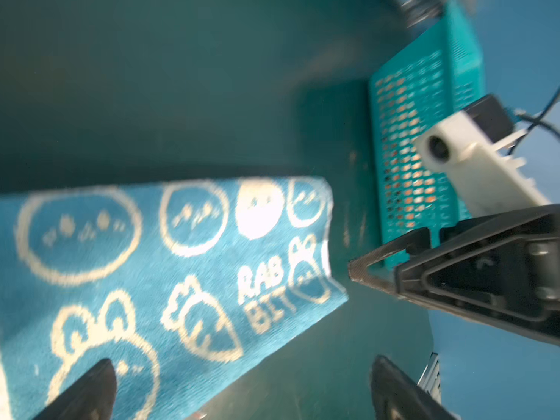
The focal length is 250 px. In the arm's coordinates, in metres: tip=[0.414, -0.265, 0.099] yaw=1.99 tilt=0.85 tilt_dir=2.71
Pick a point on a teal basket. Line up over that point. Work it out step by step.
Teal basket: at (429, 80)
Going straight down, the gripper lands at: (158, 305)
Gap right in the image ~ 0.291 m
Gap up in the image ~ 0.201 m
Image right, in the arm's axes = (cos(yaw), sin(yaw)) = (cos(1.99), sin(1.99)) = (-0.407, 0.913)
Image up, in the arm's axes = (-sin(yaw), cos(yaw)) = (-0.913, -0.407)
Move = gap right * image right + gap up * image up = 0.291 * (-0.407, 0.913) + 0.201 * (-0.913, -0.407) = (-0.302, 0.184) m
New position = tip + move = (0.414, -0.265) + (-0.302, 0.184) = (0.112, -0.081) m
Length of the move = sqrt((-0.302)**2 + 0.184**2) = 0.354 m
Lined up before the move (within 0.02 m)? 0.354 >= 0.02, so no
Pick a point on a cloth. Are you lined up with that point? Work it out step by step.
Cloth: at (174, 279)
Going straight down, the gripper lands at: (158, 305)
Gap right in the image ~ 0.009 m
Gap up in the image ~ 0.013 m
Image right, in the arm's axes = (cos(yaw), sin(yaw)) = (cos(1.99), sin(1.99)) = (-0.407, 0.913)
Image up, in the arm's axes = (-sin(yaw), cos(yaw)) = (-0.913, -0.407)
Move = gap right * image right + gap up * image up = 0.009 * (-0.407, 0.913) + 0.013 * (-0.913, -0.407) = (-0.016, 0.003) m
New position = tip + move = (0.414, -0.265) + (-0.016, 0.003) = (0.398, -0.262) m
Length of the move = sqrt((-0.016)**2 + 0.003**2) = 0.016 m
Lined up (within 0.02 m)? 0.016 < 0.02, so yes
